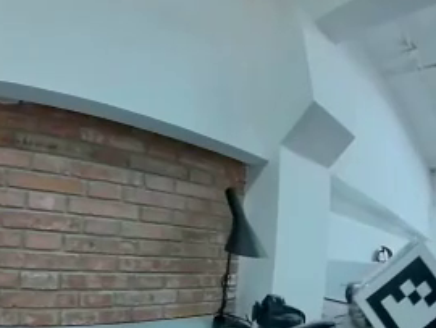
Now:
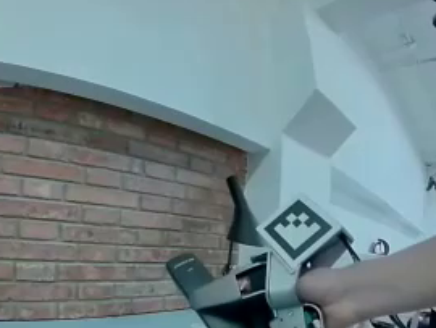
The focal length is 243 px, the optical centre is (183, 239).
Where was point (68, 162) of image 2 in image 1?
[71, 176]
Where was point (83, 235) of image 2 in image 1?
[85, 245]
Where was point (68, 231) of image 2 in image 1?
[71, 242]
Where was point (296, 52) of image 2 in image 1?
[293, 64]
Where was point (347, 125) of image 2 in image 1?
[346, 134]
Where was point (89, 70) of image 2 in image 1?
[90, 88]
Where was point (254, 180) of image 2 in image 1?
[253, 191]
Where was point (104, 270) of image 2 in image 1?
[105, 279]
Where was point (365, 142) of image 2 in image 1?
[367, 150]
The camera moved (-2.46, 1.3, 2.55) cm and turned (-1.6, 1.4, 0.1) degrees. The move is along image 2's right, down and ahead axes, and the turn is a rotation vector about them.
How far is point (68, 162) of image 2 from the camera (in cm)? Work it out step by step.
Match in image 1: (71, 176)
Lens distortion: too large to triangulate
Depth by eye ≈ 67.6 cm
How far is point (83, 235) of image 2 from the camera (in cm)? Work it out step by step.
Match in image 1: (85, 245)
Lens distortion: small
With the camera's turn undone = (85, 245) rotated by (1.6, -1.4, -0.1) degrees = (78, 238)
Parallax in x = 78 - 83 = -5 px, too small to triangulate
Depth by eye ≈ 71.3 cm
